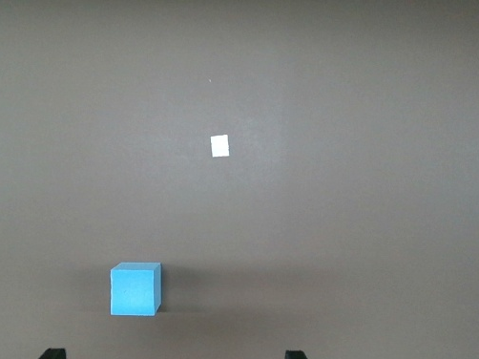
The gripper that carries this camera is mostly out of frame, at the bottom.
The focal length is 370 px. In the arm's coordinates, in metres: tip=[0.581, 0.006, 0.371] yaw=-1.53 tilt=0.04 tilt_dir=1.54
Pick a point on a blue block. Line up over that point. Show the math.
Blue block: pixel (134, 290)
Going straight down, the gripper lands at: (205, 238)
Gap right in the picture ≈ -0.093 m
Gap up in the picture ≈ -0.058 m
Picture right, in the arm's axes = (cos(yaw), sin(yaw)) = (cos(-1.53), sin(-1.53)) = (0.041, -0.999)
Picture up, in the arm's axes = (-sin(yaw), cos(yaw)) = (0.999, 0.041)
Move = gap right × picture right + gap up × picture up = -0.093 × (0.041, -0.999) + (-0.058) × (0.999, 0.041) = (-0.062, 0.091) m
Goal = tip + move = (0.581, 0.006) + (-0.062, 0.091) = (0.519, 0.097) m
Distance to move = √((-0.062)² + 0.091²) = 0.110 m
Lined up before moving (within 0.02 m)? 0.110 ≥ 0.02, so no
